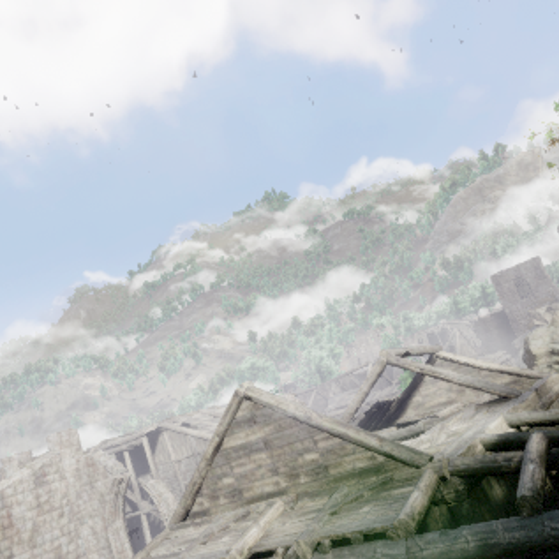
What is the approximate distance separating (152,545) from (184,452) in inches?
1072

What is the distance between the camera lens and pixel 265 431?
14.8 meters

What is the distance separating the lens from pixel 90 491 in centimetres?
3070

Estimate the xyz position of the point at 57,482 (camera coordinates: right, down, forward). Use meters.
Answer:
(-12.38, 11.45, 30.42)

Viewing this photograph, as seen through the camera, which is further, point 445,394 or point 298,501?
point 445,394

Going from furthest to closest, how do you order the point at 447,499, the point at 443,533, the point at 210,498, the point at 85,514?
the point at 85,514
the point at 210,498
the point at 447,499
the point at 443,533

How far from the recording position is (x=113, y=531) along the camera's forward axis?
2963cm

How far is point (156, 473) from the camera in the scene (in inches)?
1598

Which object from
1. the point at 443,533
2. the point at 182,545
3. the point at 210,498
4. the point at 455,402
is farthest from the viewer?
the point at 455,402

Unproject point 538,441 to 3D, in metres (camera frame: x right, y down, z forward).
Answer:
(5.03, 3.22, 10.90)

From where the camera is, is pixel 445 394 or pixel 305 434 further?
pixel 445 394

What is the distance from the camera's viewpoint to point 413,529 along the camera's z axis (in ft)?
33.7

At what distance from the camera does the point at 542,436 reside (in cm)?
1116

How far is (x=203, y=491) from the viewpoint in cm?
1613

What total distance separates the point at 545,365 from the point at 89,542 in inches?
1105

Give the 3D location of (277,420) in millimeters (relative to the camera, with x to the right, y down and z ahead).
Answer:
(-56, 3784, 14579)

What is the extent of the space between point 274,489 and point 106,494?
63.1 feet

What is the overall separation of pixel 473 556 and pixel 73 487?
88.6 feet

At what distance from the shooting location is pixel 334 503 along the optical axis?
12.7m

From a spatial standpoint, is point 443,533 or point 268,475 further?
point 268,475

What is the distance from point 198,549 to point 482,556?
7.54 metres

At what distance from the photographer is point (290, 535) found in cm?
1228

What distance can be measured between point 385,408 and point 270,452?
43.1 ft
